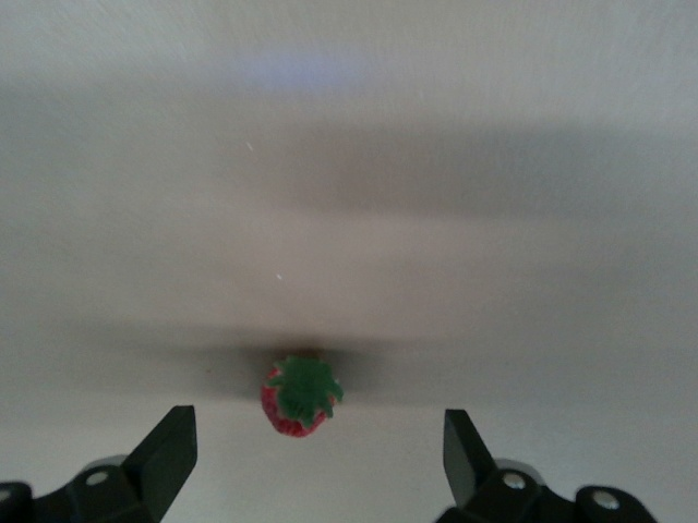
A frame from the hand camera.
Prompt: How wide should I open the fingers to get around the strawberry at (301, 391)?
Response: About 1.2in, judging by the image.

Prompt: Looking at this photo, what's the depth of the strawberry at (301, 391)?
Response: About 6.7in.

